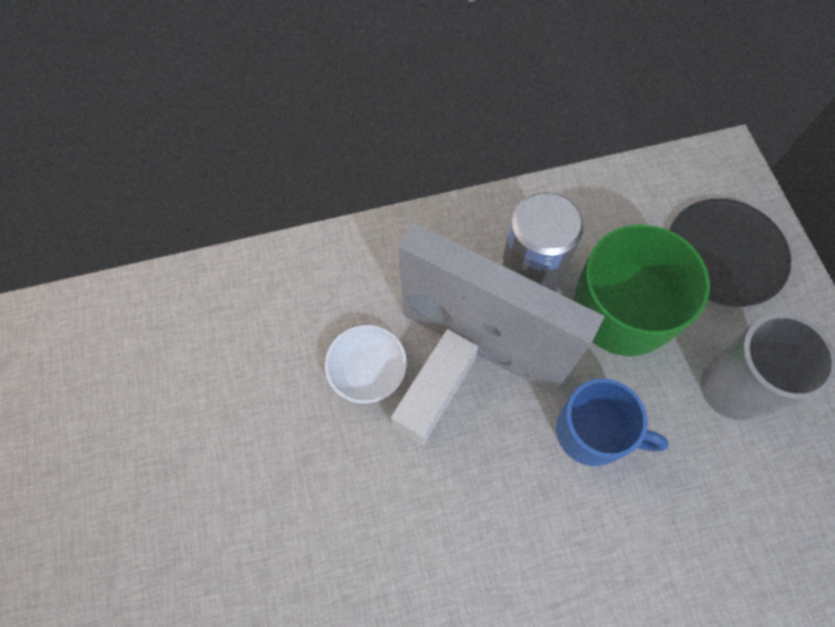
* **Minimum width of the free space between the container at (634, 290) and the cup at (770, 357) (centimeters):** 4
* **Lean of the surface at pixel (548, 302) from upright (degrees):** 90
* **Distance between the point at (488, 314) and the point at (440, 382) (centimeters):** 9
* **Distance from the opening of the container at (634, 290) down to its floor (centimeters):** 7
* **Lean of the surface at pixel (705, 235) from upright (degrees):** 90
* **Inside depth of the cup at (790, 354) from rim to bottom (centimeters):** 11
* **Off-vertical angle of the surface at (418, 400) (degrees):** 90
